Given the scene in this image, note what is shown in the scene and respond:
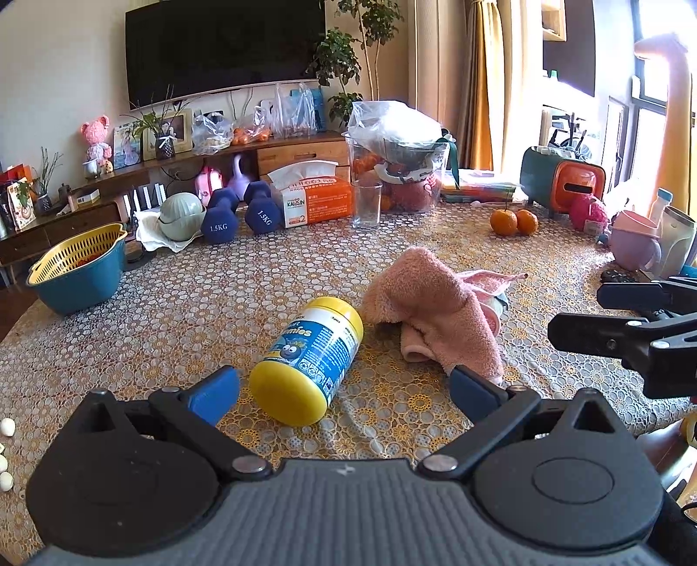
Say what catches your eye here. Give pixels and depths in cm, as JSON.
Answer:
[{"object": "tissue box", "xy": [318, 196], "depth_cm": 56.4}, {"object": "crumpled pink towel", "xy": [432, 312], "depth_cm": 29.4}, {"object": "plastic bottle", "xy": [309, 357], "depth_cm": 22.7}, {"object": "yellow colander", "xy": [79, 270], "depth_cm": 32.5}]

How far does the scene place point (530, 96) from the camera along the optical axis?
1.37m

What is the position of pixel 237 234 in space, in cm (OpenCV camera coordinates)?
(-19.6, -10.3, 56.8)

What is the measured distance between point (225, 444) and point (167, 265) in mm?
495

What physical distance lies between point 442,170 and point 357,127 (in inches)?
7.67

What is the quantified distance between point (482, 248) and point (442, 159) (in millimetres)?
213

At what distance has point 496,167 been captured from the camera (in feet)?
5.03

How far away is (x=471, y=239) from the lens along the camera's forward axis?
53.4cm

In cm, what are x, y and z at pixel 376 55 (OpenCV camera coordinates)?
(18.3, -136.1, 152.6)

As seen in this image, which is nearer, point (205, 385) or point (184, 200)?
point (205, 385)

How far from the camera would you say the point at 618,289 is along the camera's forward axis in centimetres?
17.4

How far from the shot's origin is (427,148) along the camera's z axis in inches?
22.36

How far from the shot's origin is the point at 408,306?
0.30 metres

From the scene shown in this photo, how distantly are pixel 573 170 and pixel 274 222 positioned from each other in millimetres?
654

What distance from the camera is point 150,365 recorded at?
0.30 m

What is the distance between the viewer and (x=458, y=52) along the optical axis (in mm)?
1356

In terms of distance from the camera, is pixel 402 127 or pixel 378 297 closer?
pixel 378 297

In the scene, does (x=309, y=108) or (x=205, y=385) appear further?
(x=309, y=108)
